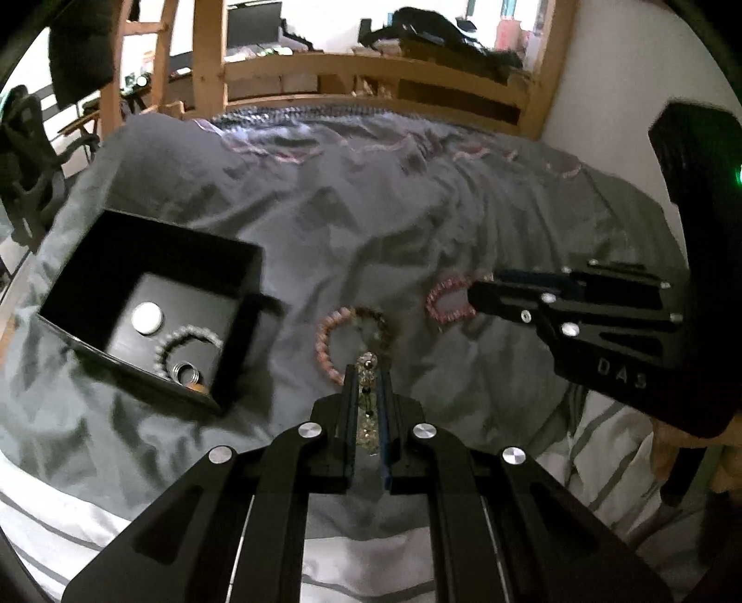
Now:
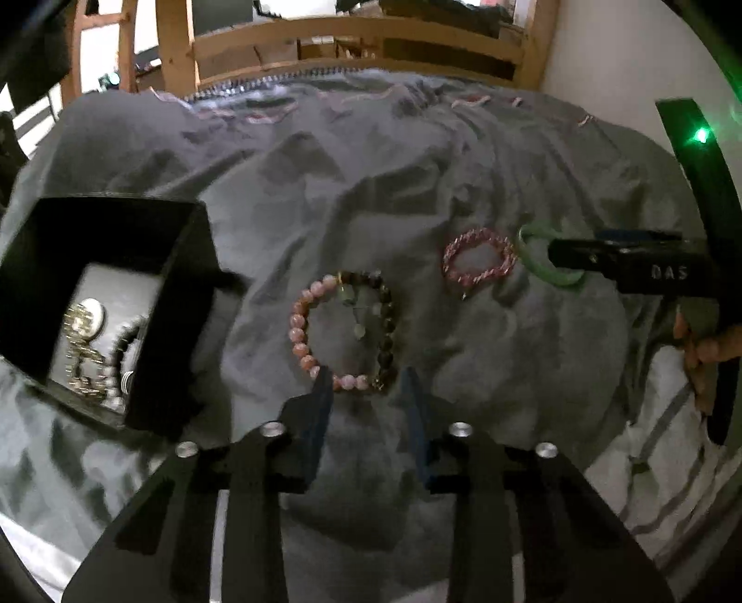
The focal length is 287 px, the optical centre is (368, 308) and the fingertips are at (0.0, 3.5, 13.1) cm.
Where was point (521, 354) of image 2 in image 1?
[478, 373]
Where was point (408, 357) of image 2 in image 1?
[396, 367]
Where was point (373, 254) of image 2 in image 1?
[377, 295]
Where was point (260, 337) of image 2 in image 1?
[295, 347]
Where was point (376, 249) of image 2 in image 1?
[380, 292]
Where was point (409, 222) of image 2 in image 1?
[405, 272]
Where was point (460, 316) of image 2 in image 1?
[436, 342]
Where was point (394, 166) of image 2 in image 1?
[398, 226]
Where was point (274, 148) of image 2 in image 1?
[304, 198]
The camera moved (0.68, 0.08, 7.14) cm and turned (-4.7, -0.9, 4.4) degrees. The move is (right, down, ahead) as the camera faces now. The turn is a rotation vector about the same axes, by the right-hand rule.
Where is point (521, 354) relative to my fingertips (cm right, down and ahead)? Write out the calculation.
Same point in image 1: (478, 373)
Lens distortion: too large to triangulate
Depth by eye: about 15.5 cm
Right of the camera: about 9.3 cm
Down from the camera: about 2.8 cm
Offset = (right, down, depth) - fingertips = (9.3, 2.8, 15.5) - (0.0, 3.5, 13.1) = (9.3, -0.7, 2.4) cm
Would closing now pinch that exact spot? no
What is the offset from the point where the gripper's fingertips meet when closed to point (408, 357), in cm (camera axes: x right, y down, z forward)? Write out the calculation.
Same point in image 1: (396, 367)
Lens distortion: too large to triangulate
Depth by eye: about 15.4 cm
Right of the camera = (x - centre x) * depth / focal length = (408 - 368) * 15.4 / 287 = 2.1 cm
Down from the camera = (y - centre y) * depth / focal length = (357 - 308) * 15.4 / 287 = 2.6 cm
Offset = (right, down, depth) - fingertips = (2.1, 2.6, 15.4) - (0.0, 3.5, 13.1) = (2.1, -0.9, 2.3) cm
Would closing now pinch that exact spot? no
